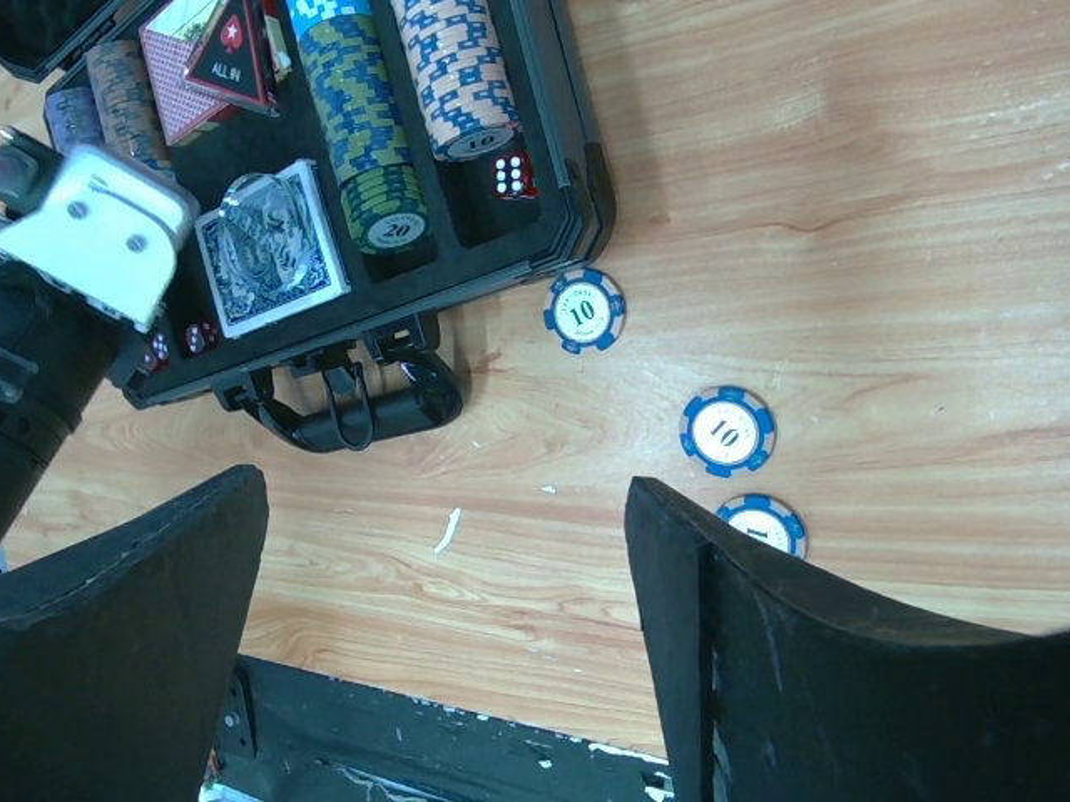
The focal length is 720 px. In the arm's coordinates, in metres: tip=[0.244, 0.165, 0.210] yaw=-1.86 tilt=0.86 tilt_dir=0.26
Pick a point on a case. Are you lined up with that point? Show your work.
Case: at (500, 243)
Spot straight below the gripper: (699, 368)
Gap right in the picture ~ -0.069 m
Gap up in the picture ~ 0.054 m
Picture right, in the arm's axes = (cos(yaw), sin(yaw)) = (cos(-1.86), sin(-1.86)) = (-0.285, -0.958)
Picture up, in the arm's axes = (-sin(yaw), cos(yaw)) = (0.958, -0.285)
Move = gap right * picture right + gap up * picture up = -0.069 * (-0.285, -0.958) + 0.054 * (0.958, -0.285) = (0.071, 0.051) m
New position = tip + move = (0.244, 0.165) + (0.071, 0.051) = (0.315, 0.216) m
Distance to move = sqrt(0.071**2 + 0.051**2) = 0.087 m
Lined up (within 0.02 m)? 0.087 >= 0.02, so no
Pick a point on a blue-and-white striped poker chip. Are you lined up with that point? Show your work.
Blue-and-white striped poker chip: at (726, 425)
Spot straight below the gripper: (699, 368)
Gap right in the picture ~ 0.013 m
Gap up in the picture ~ -0.023 m
Picture right, in the arm's axes = (cos(yaw), sin(yaw)) = (cos(-1.86), sin(-1.86)) = (-0.285, -0.958)
Picture up, in the arm's axes = (-sin(yaw), cos(yaw)) = (0.958, -0.285)
Move = gap right * picture right + gap up * picture up = 0.013 * (-0.285, -0.958) + (-0.023) * (0.958, -0.285) = (-0.026, -0.006) m
New position = tip + move = (0.244, 0.165) + (-0.026, -0.006) = (0.218, 0.159) m
Distance to move = sqrt((-0.026)**2 + (-0.006)**2) = 0.027 m
Lined up (within 0.02 m)? 0.027 >= 0.02, so no
